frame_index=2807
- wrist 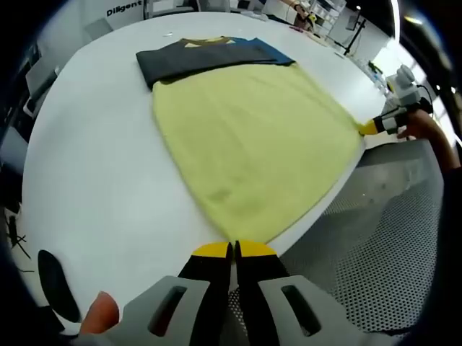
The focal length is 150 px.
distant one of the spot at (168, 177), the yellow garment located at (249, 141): The yellow garment located at (249, 141)
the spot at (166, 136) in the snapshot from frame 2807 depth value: 151 mm
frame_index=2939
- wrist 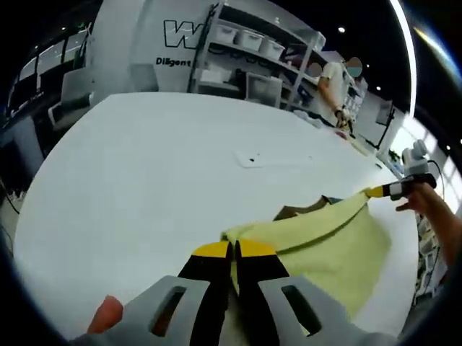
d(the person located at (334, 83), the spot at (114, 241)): 1620 mm
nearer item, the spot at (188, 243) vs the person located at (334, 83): The spot at (188, 243)
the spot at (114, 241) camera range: 112 mm
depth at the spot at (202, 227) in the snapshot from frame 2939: 164 mm
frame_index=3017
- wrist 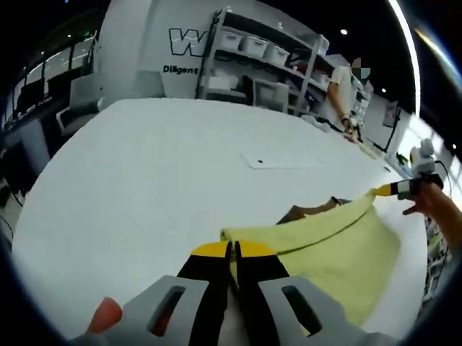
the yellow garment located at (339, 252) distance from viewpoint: 148 mm
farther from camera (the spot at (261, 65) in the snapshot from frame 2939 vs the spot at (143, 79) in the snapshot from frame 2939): The spot at (261, 65) in the snapshot from frame 2939
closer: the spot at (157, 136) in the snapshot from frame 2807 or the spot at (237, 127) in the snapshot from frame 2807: The spot at (157, 136) in the snapshot from frame 2807
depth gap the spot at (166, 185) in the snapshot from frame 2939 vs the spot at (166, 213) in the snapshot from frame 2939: 34 mm
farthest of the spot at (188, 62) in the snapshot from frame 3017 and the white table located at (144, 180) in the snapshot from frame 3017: The spot at (188, 62) in the snapshot from frame 3017
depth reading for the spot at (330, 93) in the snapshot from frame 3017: 1081 mm
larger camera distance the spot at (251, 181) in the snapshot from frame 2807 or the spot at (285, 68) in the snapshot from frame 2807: The spot at (285, 68) in the snapshot from frame 2807
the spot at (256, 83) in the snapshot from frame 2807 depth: 222 mm
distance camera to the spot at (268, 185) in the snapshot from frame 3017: 248 mm
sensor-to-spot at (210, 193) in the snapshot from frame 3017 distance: 203 mm
